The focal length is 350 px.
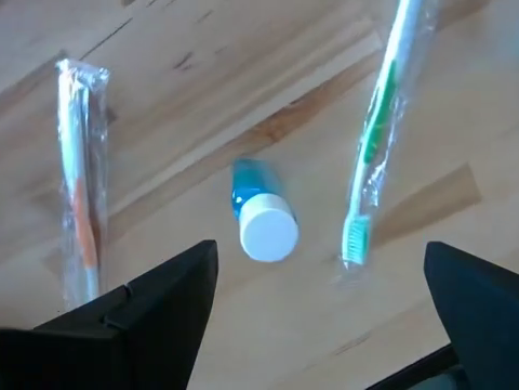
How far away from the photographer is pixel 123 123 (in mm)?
208

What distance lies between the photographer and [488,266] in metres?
0.079

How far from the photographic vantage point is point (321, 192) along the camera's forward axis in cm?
22.4

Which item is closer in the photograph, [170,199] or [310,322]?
[170,199]

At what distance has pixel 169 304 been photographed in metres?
0.075

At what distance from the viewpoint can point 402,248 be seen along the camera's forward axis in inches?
9.39

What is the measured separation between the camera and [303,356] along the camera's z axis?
26.5cm

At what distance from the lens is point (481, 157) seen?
0.219 m

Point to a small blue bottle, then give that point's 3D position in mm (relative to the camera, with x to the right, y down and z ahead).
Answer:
[262,220], at (1, 10, 132)

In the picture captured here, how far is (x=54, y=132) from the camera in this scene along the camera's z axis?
0.683ft

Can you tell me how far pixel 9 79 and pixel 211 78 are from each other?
0.108m

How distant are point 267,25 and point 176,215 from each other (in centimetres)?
12.4

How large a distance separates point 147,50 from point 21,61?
0.066 metres

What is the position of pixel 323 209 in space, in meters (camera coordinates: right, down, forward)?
(0.042, 0.010, 0.228)

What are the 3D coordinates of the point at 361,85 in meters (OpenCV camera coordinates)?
(0.061, -0.064, 0.204)

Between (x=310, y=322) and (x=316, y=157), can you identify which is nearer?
(x=316, y=157)

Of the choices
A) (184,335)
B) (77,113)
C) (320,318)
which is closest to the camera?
(184,335)

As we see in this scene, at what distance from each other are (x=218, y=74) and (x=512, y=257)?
0.801 feet
